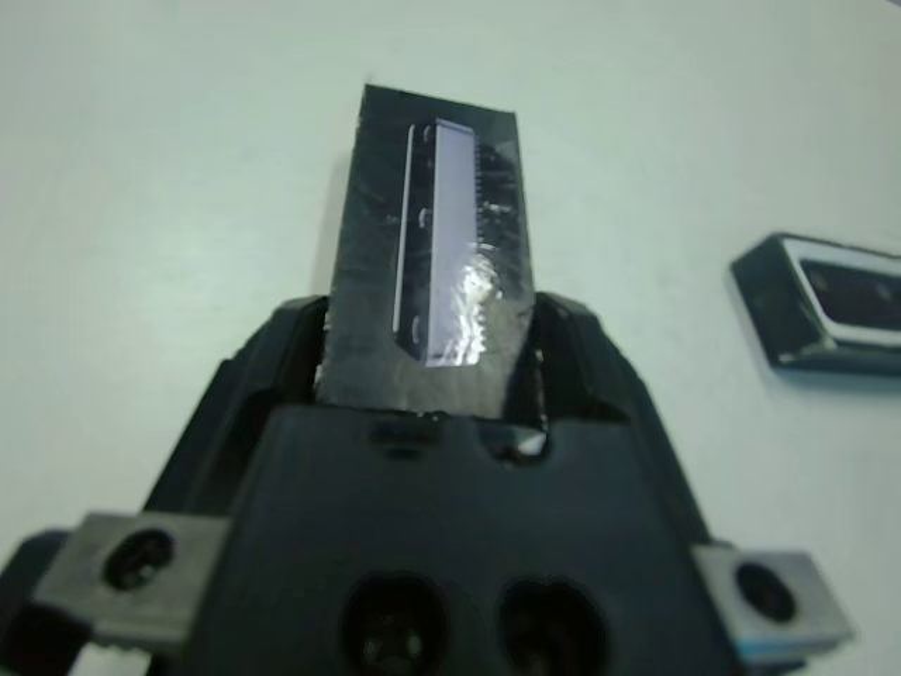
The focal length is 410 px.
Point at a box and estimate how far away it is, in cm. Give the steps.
Location: (432, 295)
Endpoints: (339, 243), (530, 271)
Span in the image = sqrt((530 - 339)**2 + (271 - 243)**2) = 193 px
True span ~ 5.1 cm
Distance = focal length * true span / span in the image = 410 * 5.1 / 193 = 10.8 cm
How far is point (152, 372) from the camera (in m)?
0.118
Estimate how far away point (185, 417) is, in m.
0.114
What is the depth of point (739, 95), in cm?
26.2
